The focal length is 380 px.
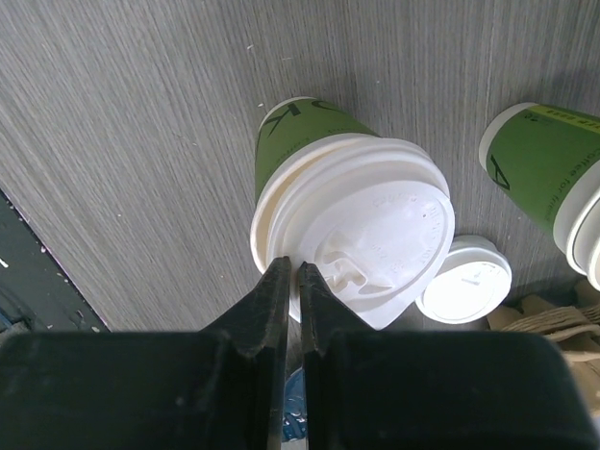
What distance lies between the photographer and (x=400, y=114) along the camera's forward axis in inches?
10.30

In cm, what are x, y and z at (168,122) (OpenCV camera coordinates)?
(-8.2, -6.4, 23.3)

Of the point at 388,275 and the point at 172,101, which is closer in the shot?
the point at 388,275

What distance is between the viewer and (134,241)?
10.90 inches

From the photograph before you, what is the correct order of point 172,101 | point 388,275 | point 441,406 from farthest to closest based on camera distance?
point 172,101 > point 388,275 > point 441,406

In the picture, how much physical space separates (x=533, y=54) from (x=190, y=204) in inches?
10.23

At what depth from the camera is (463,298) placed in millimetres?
346

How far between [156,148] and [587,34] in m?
0.301

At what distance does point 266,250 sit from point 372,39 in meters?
0.154

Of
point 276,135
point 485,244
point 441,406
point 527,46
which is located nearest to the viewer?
point 441,406

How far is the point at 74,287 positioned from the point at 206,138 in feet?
0.530

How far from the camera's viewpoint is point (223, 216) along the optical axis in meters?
0.280

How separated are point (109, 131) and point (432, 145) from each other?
0.729 ft

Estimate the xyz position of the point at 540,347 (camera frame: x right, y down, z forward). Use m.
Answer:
(0.022, 0.011, 0.034)

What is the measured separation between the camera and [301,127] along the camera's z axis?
17.9 cm

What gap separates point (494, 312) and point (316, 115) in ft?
1.084

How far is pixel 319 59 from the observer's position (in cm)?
22.9

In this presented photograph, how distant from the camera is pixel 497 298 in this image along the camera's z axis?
34.6 centimetres

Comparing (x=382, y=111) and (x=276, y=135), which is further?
(x=382, y=111)

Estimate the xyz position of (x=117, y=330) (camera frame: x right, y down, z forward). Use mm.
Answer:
(-156, 90, 321)

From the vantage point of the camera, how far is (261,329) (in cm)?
7.8

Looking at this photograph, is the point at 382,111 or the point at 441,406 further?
the point at 382,111

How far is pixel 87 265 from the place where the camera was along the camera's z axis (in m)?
0.280
